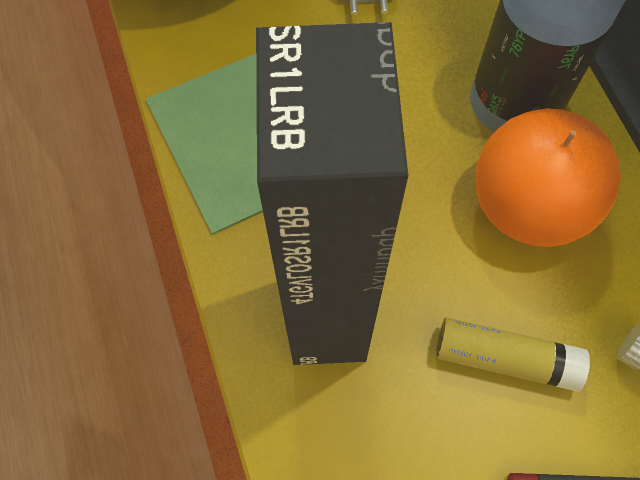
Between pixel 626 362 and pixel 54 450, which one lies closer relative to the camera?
pixel 626 362

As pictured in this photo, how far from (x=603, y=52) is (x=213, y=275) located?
270 millimetres

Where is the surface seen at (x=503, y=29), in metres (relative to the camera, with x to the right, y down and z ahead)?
(0.091, -0.105, 0.334)

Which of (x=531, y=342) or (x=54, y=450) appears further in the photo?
(x=54, y=450)

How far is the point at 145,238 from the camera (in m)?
1.132

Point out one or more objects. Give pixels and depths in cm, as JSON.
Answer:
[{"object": "battery", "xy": [513, 354], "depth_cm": 32.1}]

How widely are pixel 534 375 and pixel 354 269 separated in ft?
0.483

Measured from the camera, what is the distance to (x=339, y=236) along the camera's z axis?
196mm

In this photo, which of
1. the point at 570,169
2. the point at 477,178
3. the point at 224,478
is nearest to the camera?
the point at 570,169

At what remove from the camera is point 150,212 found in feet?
4.027

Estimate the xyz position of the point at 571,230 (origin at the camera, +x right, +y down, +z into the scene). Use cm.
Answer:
(12.2, -0.5, 32.4)

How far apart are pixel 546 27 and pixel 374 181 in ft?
0.626

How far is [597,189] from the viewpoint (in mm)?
315

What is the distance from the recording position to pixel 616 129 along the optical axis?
395mm

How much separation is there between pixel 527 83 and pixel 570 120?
36mm

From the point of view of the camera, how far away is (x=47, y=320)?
0.459 m

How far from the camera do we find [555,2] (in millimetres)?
302

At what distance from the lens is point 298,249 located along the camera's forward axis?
203 mm
